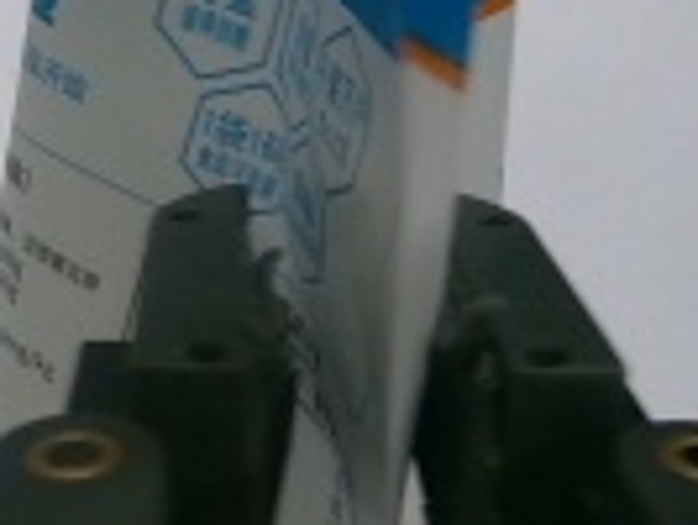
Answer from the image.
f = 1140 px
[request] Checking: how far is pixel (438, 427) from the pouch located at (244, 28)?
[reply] 50 mm
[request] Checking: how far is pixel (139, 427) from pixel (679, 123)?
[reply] 343 mm
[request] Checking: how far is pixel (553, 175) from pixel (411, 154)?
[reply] 272 mm
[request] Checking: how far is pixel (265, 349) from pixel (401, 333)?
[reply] 11 mm
